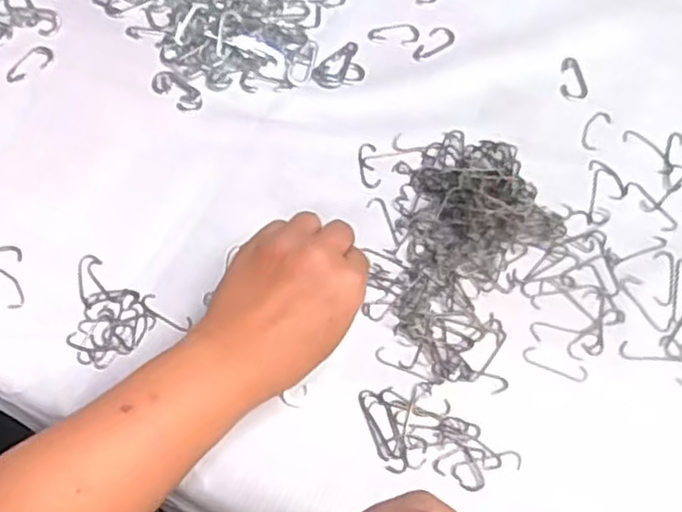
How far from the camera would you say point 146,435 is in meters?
0.322

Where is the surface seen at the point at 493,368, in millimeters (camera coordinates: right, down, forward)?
(92, 70, 444)

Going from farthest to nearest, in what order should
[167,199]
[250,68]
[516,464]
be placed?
[250,68] → [167,199] → [516,464]

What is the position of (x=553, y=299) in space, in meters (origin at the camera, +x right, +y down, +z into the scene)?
(0.133, 0.029, 0.469)

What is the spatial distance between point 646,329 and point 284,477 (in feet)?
0.795

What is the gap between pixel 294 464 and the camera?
0.405m

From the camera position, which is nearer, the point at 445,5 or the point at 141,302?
the point at 141,302

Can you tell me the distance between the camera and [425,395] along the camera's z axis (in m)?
0.431

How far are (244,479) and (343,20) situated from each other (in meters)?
0.341

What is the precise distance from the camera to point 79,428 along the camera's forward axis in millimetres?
313

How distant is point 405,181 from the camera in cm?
49.5

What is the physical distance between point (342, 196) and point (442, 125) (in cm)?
9.0

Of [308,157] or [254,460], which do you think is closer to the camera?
[254,460]

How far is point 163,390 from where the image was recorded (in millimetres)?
333

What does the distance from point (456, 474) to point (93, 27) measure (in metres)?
0.398

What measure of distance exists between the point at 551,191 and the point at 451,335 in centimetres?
12.7

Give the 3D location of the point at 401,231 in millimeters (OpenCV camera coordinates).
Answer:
(38, -15, 477)

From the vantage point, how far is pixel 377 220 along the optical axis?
0.479 meters

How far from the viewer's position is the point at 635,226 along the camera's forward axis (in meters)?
0.497

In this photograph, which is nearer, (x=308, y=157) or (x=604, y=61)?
(x=308, y=157)

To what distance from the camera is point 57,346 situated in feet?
1.372

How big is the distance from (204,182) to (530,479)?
0.902ft

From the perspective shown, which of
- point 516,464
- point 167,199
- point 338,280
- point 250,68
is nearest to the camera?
point 338,280
